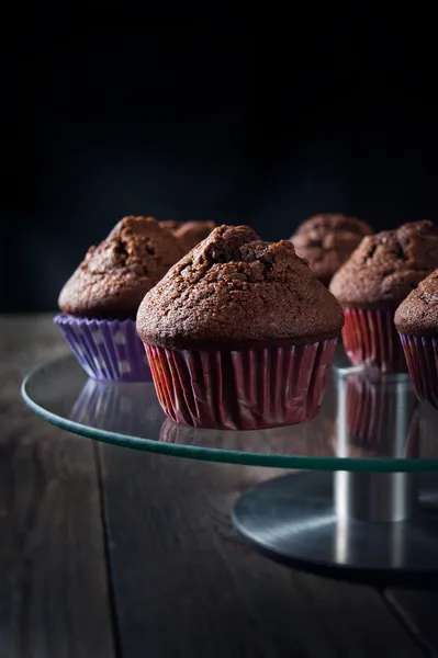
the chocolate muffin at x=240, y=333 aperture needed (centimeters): 7.2
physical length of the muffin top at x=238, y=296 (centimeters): 6.7
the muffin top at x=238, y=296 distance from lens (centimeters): 43.8
